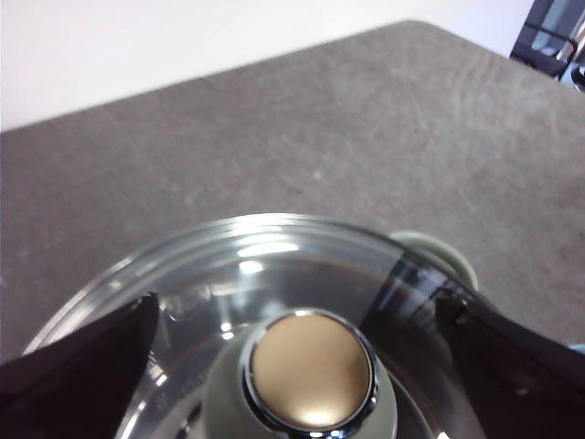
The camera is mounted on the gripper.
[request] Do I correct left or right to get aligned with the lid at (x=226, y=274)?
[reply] left
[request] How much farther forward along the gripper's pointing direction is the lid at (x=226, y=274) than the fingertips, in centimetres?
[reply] approx. 10.2 centimetres
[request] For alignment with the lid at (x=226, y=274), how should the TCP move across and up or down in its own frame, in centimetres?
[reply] left: 4.3 centimetres, down: 4.4 centimetres
